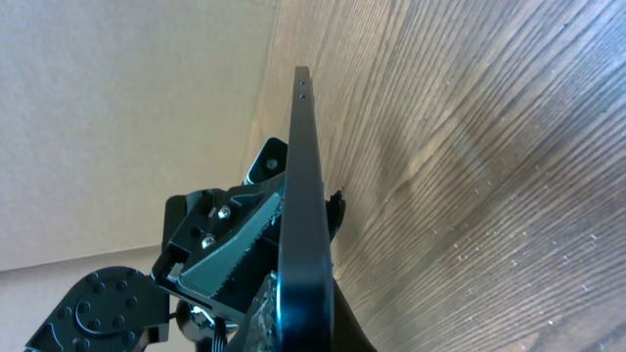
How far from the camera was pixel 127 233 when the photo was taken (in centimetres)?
78.7

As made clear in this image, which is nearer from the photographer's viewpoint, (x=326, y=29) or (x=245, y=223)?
(x=245, y=223)

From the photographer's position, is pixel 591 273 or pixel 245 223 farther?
pixel 591 273

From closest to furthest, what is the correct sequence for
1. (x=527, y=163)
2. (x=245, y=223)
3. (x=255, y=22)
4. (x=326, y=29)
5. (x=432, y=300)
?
(x=245, y=223) < (x=527, y=163) < (x=432, y=300) < (x=326, y=29) < (x=255, y=22)

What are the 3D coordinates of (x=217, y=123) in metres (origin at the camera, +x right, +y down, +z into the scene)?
(-0.190, -0.105, 0.651)

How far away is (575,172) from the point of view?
0.195m

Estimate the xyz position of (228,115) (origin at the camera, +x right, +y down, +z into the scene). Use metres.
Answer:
(-0.167, -0.120, 0.646)

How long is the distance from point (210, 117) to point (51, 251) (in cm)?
51.0

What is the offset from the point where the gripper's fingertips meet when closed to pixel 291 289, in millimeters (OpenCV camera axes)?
(-3, -14, -38)

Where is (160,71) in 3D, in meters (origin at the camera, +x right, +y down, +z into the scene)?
(-0.250, -0.172, 0.528)

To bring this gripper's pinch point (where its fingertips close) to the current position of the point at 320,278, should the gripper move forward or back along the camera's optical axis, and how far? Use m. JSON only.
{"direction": "back", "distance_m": 0.037}

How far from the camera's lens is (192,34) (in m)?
0.504

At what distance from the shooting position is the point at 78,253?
0.776 meters

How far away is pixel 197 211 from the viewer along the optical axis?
0.206 meters

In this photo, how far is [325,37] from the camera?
41.0cm

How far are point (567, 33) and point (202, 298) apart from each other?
0.264 metres

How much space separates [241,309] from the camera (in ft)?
0.559

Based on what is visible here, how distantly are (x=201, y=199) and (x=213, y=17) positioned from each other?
0.398m

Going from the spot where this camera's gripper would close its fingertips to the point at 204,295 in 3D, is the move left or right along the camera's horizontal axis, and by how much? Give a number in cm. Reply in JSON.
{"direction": "left", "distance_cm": 5.5}

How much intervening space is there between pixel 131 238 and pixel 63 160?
0.298m

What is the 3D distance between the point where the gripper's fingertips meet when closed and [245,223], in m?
0.063

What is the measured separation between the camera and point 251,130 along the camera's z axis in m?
0.684

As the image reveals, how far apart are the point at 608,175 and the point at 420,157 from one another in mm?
137

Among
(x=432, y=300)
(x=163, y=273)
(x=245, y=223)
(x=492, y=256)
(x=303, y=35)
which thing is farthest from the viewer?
(x=303, y=35)

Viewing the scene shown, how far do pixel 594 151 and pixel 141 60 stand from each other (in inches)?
22.29

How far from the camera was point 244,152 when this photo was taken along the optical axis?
0.737 m

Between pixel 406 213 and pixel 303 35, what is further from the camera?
pixel 303 35
